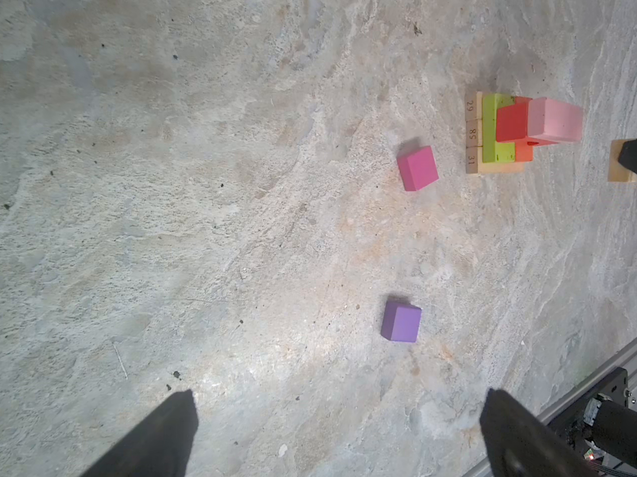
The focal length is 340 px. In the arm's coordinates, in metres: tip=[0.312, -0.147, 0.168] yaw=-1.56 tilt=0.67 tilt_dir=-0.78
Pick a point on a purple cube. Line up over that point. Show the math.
Purple cube: pixel (401, 315)
Where the gripper would land: (221, 291)
Offset right in the image ≈ 0.148 m
Offset up in the image ≈ -0.035 m
Image right, in the arm's axes = (cos(yaw), sin(yaw)) = (cos(-1.56), sin(-1.56)) = (0.011, -1.000)
Image up, in the arm's axes = (-sin(yaw), cos(yaw)) = (1.000, 0.011)
Move = offset right × image right + offset up × image up = 0.148 × (0.011, -1.000) + (-0.035) × (1.000, 0.011) = (-0.033, -0.148) m
New position = tip + move = (0.312, -0.147) + (-0.033, -0.148) = (0.279, -0.295) m
Length of the move = √((-0.033)² + (-0.148)²) = 0.152 m
Lined up already (within 0.02 m)? 0.152 ≥ 0.02, so no
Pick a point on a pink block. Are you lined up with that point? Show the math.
Pink block: pixel (418, 165)
Where the gripper would land: (221, 291)
Offset right in the image ≈ 0.163 m
Offset up in the image ≈ 0.088 m
Image right, in the arm's axes = (cos(yaw), sin(yaw)) = (cos(-1.56), sin(-1.56)) = (0.011, -1.000)
Image up, in the arm's axes = (-sin(yaw), cos(yaw)) = (1.000, 0.011)
Move = offset right × image right + offset up × image up = 0.163 × (0.011, -1.000) + 0.088 × (1.000, 0.011) = (0.090, -0.162) m
New position = tip + move = (0.312, -0.147) + (0.090, -0.162) = (0.402, -0.309) m
Length of the move = √(0.090² + (-0.162)²) = 0.185 m
Lined up (within 0.02 m)? 0.185 ≥ 0.02, so no
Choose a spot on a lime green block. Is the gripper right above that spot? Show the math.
Lime green block: pixel (498, 152)
Where the gripper would land: (221, 291)
Offset right in the image ≈ 0.251 m
Offset up in the image ≈ 0.103 m
Image right, in the arm's axes = (cos(yaw), sin(yaw)) = (cos(-1.56), sin(-1.56)) = (0.011, -1.000)
Image up, in the arm's axes = (-sin(yaw), cos(yaw)) = (1.000, 0.011)
Move = offset right × image right + offset up × image up = 0.251 × (0.011, -1.000) + 0.103 × (1.000, 0.011) = (0.106, -0.250) m
New position = tip + move = (0.312, -0.147) + (0.106, -0.250) = (0.418, -0.397) m
Length of the move = √(0.106² + (-0.250)²) = 0.272 m
Lined up (within 0.02 m)? 0.272 ≥ 0.02, so no
